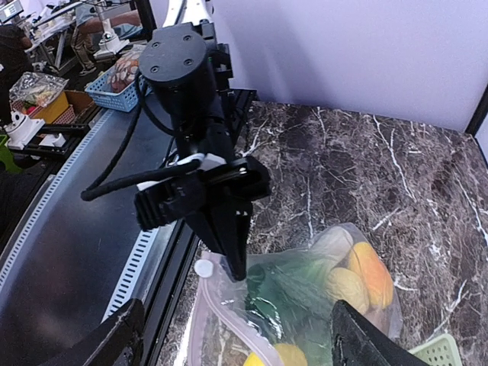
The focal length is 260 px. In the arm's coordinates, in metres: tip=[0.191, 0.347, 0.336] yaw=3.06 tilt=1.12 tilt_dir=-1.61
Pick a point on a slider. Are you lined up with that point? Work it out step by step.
Slider: pixel (202, 268)
Where the gripper would land if it went straight down: (252, 340)
Gap right in the image ≈ -0.040 m
Gap up in the image ≈ 0.059 m
Image right, in the arm's axes = (cos(yaw), sin(yaw)) = (cos(3.06), sin(3.06)) = (-0.997, 0.082)
Image up, in the arm's axes = (-sin(yaw), cos(yaw)) = (-0.082, -0.997)
Move = gap right · image right + gap up · image up = -0.040 · (-0.997, 0.082) + 0.059 · (-0.082, -0.997) = (0.035, -0.062) m
Goal = tip + move = (0.191, 0.347) + (0.035, -0.062) = (0.226, 0.285) m
Distance to move = √(0.035² + (-0.062)²) = 0.071 m
Lined up (within 0.02 m)? 0.071 ≥ 0.02, so no
